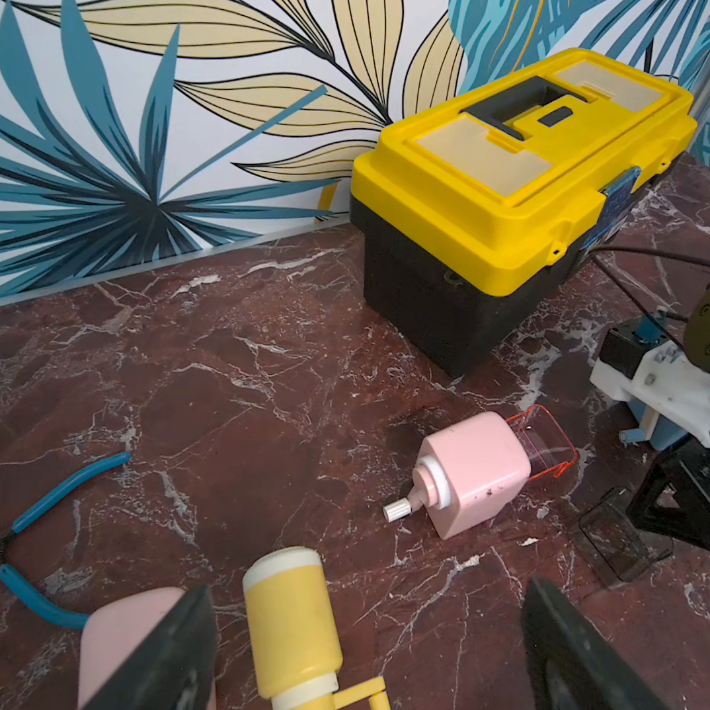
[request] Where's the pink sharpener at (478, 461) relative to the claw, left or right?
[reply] I'm going with right.
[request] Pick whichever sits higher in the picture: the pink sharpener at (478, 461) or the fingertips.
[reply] In the picture, the pink sharpener at (478, 461) appears higher than the fingertips.
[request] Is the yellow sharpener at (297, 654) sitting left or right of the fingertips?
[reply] Going by the photo, left.
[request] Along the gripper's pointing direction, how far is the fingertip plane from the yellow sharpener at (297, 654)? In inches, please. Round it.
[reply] 3 inches more.
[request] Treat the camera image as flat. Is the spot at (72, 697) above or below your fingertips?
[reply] The spot at (72, 697) appears below the fingertips in the camera image.
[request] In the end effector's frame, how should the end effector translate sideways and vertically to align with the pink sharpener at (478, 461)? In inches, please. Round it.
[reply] It's 3 inches right and 5 inches down in the gripper's frame.
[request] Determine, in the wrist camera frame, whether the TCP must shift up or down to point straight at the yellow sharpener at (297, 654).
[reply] It's down.
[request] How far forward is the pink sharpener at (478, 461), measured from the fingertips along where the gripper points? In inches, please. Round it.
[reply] 7 inches or so.
